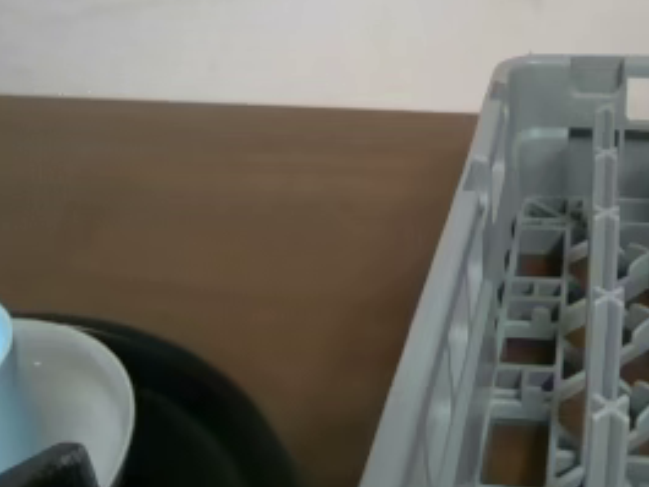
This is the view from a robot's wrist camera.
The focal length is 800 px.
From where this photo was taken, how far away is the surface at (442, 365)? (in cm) 23.7 cm.
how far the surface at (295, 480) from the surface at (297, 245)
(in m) 0.200 m.
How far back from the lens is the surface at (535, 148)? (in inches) 17.4 in.
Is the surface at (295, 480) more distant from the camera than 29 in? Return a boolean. False
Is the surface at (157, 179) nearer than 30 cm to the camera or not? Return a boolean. False
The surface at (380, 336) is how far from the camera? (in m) 0.404 m.
